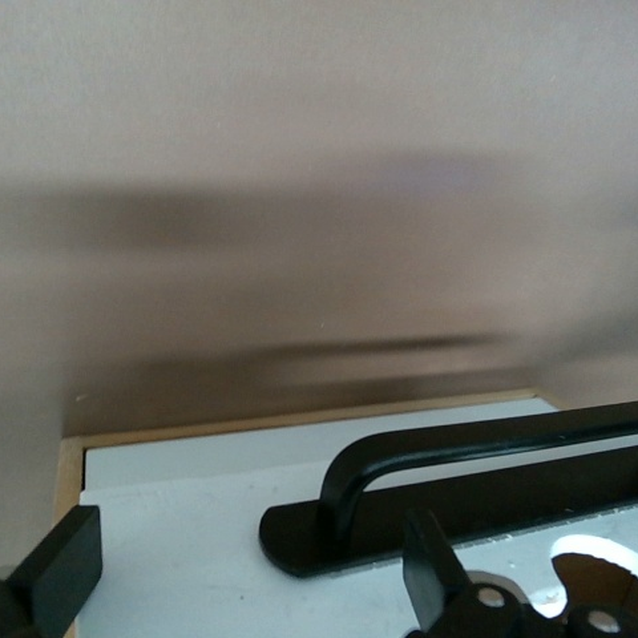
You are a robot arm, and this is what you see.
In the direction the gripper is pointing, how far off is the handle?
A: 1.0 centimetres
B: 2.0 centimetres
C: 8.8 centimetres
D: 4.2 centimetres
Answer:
B
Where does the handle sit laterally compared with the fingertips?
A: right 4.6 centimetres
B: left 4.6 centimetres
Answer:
A
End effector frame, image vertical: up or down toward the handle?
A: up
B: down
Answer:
A
